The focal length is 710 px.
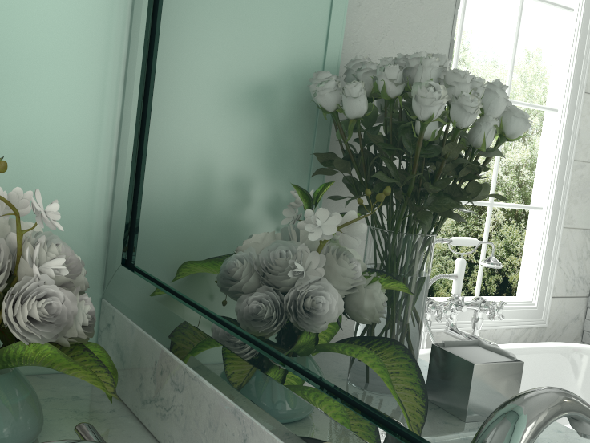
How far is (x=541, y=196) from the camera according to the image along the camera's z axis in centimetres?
51

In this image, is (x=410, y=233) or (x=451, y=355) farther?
(x=410, y=233)

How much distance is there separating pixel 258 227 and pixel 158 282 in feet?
0.99

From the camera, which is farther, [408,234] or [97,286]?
[97,286]

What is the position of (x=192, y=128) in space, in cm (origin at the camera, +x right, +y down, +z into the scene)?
(-14, -13, 99)

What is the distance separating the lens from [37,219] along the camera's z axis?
2.75 ft

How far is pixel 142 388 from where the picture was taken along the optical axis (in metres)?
1.06

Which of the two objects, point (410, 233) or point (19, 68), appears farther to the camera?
point (19, 68)

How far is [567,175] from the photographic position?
49 cm

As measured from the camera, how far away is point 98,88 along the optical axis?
46.3 inches

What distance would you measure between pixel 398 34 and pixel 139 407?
698mm

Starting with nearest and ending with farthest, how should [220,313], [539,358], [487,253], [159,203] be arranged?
[539,358], [487,253], [220,313], [159,203]

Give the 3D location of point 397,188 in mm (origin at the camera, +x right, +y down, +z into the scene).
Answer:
(90, -29, 632)

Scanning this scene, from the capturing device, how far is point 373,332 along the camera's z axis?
0.65 metres

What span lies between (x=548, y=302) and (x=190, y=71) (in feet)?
2.16

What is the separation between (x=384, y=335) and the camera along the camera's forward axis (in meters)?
0.64

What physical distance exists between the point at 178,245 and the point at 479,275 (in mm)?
553

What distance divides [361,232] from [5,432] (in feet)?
1.79

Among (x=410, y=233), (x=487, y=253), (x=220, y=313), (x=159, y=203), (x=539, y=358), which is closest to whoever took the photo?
(x=539, y=358)

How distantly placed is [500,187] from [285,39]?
35cm

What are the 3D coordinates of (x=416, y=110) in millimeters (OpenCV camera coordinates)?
(104, -96, 615)

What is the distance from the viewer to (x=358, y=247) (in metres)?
0.67

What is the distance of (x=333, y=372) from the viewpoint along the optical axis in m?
0.70
